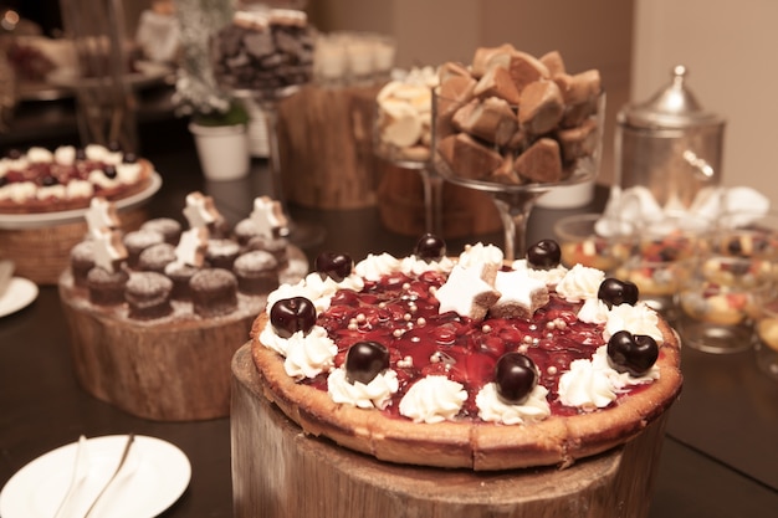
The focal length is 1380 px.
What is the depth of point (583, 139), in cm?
134.8
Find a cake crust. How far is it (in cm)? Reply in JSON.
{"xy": [467, 432], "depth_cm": 99.6}
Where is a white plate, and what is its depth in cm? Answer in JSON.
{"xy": [132, 78], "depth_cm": 247.5}
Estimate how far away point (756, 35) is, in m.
2.106
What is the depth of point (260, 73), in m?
1.795
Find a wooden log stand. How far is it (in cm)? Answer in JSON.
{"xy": [154, 359], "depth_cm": 134.6}
